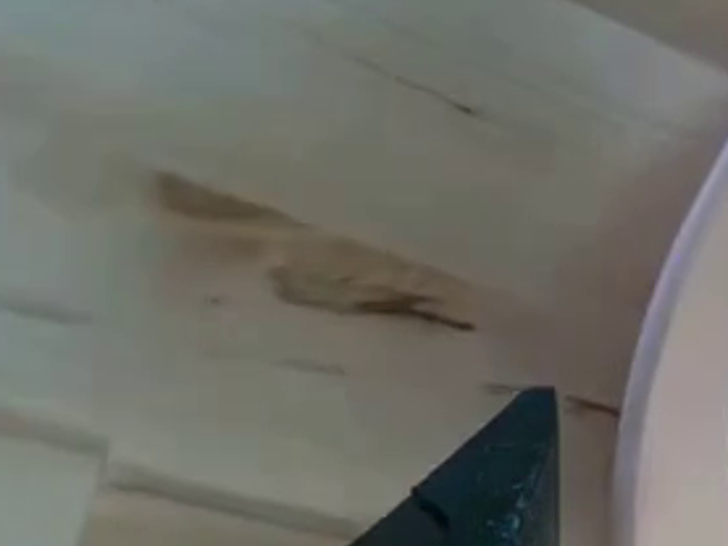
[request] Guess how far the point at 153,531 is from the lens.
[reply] 153 millimeters
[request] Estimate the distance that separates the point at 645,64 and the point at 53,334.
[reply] 97 millimeters
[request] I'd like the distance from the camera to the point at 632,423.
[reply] 123 millimeters
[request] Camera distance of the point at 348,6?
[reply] 121 millimeters
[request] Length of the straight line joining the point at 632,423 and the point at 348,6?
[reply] 73 millimeters
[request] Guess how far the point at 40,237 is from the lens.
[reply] 137 millimeters
